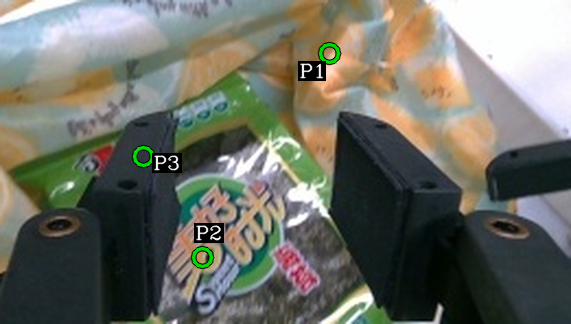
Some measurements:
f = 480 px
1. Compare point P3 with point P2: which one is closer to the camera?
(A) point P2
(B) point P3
(B)
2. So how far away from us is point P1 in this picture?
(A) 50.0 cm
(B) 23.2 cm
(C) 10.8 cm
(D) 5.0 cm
(B)
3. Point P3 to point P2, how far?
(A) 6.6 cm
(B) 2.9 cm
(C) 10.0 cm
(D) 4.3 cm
(C)
